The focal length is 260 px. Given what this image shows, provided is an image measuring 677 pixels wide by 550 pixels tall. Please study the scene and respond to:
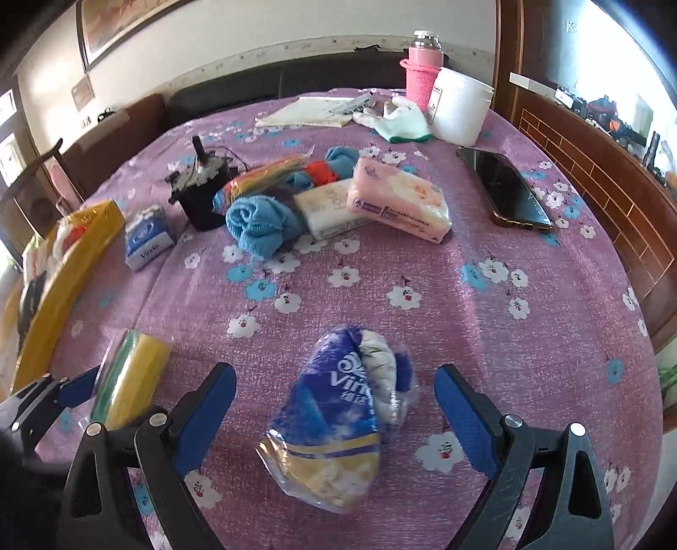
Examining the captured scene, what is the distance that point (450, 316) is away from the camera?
0.153 metres

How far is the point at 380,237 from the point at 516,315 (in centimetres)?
11.9

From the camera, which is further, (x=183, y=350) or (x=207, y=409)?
(x=183, y=350)

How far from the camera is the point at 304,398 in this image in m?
0.100

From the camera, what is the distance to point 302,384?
104 millimetres

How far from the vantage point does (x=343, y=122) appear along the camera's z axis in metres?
0.365

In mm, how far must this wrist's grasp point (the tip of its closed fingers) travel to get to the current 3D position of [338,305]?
45

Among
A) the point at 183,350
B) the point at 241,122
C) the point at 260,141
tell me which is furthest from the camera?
the point at 241,122

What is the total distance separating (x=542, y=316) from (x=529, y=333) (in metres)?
0.023

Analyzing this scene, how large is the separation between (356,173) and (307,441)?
0.172 metres

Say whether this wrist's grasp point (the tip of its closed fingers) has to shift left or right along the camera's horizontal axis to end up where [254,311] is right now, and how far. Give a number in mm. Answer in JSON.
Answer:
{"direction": "left", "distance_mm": 54}

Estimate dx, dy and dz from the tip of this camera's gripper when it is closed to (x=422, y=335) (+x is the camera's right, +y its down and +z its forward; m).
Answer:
(0.051, -0.011, 0.018)

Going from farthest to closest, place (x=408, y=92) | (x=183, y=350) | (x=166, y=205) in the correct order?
1. (x=408, y=92)
2. (x=166, y=205)
3. (x=183, y=350)

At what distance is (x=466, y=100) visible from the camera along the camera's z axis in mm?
239

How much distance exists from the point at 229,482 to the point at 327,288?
0.135 meters

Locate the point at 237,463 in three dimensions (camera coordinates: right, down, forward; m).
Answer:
(-0.051, 0.091, 0.109)

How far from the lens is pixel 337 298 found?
16.8cm

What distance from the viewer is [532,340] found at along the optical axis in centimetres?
13.6

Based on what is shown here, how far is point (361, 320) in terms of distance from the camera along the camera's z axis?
0.515ft

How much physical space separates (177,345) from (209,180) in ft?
0.457

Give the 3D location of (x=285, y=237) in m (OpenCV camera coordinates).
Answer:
(-0.037, -0.041, 0.194)

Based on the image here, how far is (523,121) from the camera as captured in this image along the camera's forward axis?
0.790 meters

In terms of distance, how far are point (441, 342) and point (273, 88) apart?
1573 millimetres

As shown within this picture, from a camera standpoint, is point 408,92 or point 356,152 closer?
point 356,152

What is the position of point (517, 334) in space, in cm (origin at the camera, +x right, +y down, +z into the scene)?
(12.1, 2.8, 14.0)

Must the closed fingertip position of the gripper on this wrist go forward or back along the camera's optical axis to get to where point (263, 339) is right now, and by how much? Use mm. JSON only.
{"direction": "forward", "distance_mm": 25}
